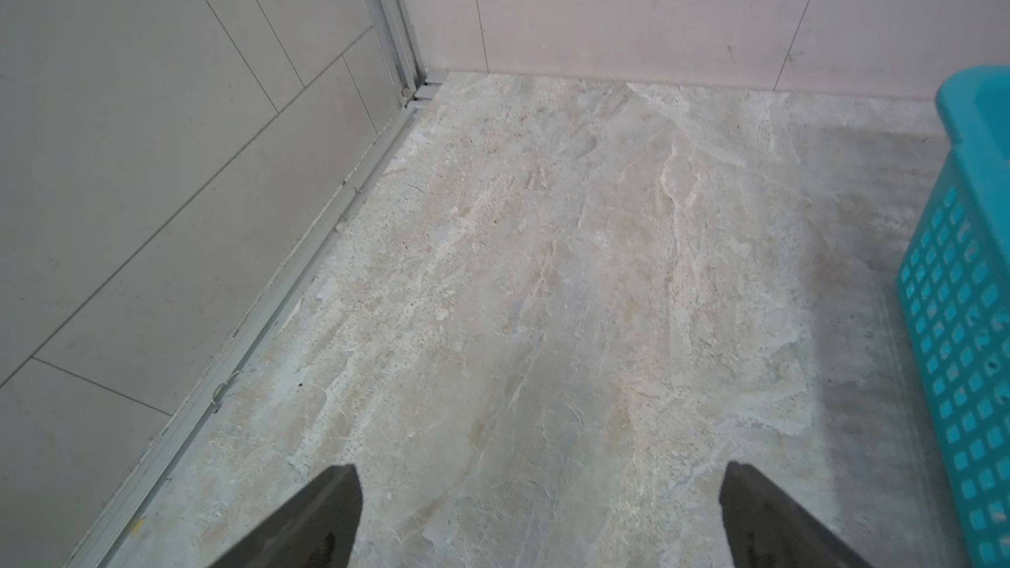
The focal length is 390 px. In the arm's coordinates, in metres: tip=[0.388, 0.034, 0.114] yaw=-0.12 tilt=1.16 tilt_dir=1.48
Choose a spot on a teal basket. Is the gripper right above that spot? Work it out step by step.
Teal basket: pixel (1005, 281)
Going straight down, the gripper lands at: (558, 533)
Gap right in the image ≈ 0.148 m
Gap up in the image ≈ 0.051 m
Image right, in the arm's axes = (cos(yaw), sin(yaw)) = (cos(-0.12), sin(-0.12)) = (0.993, -0.120)
Image up, in the arm's axes = (-sin(yaw), cos(yaw)) = (0.120, 0.993)
Move = gap right · image right + gap up · image up = 0.148 · (0.993, -0.120) + 0.051 · (0.120, 0.993) = (0.153, 0.033) m
New position = tip + move = (0.388, 0.034) + (0.153, 0.033) = (0.541, 0.067) m
Length of the move = √(0.153² + 0.033²) = 0.157 m
Lined up (within 0.02 m)? 0.157 ≥ 0.02, so no
